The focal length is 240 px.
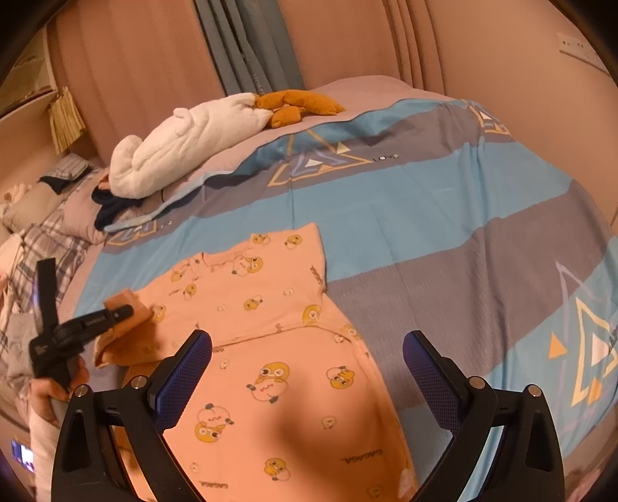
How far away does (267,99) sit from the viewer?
62.7 centimetres

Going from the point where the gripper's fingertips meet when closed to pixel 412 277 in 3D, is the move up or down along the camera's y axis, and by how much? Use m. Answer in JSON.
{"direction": "up", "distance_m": 0.023}

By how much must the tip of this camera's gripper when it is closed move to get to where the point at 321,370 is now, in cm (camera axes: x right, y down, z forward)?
(1.1, 6.5, 8.7)

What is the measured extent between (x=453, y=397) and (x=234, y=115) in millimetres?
771

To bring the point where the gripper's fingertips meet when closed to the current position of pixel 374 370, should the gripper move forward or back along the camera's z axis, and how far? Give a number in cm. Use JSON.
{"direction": "forward", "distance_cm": 6.8}

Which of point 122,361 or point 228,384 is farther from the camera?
point 122,361

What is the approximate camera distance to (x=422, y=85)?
3.293 feet

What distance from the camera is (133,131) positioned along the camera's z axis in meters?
1.049

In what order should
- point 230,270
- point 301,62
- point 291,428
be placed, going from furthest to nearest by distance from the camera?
1. point 301,62
2. point 230,270
3. point 291,428

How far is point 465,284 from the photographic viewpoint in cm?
23.0

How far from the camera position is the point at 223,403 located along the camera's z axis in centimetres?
21.0

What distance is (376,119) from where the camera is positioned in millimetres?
493

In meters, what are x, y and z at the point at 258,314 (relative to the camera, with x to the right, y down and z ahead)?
(-0.060, 0.058, 0.279)

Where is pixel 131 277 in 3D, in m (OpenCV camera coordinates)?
(-0.402, 0.027, 0.432)

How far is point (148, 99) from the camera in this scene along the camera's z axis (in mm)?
921

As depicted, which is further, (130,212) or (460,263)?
(130,212)

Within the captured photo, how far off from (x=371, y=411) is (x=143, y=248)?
0.612 metres

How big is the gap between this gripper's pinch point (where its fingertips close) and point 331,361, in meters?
0.109

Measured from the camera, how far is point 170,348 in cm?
27.6

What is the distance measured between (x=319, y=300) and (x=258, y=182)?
0.385 metres

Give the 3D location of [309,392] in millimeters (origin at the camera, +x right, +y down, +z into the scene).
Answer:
(1, 119, 203)

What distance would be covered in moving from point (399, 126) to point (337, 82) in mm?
743

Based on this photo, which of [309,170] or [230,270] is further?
[309,170]

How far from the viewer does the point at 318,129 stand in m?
0.514

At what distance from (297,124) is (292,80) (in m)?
0.771

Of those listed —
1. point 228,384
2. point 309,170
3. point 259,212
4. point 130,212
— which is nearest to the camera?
point 228,384

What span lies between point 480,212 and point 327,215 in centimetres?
24.7
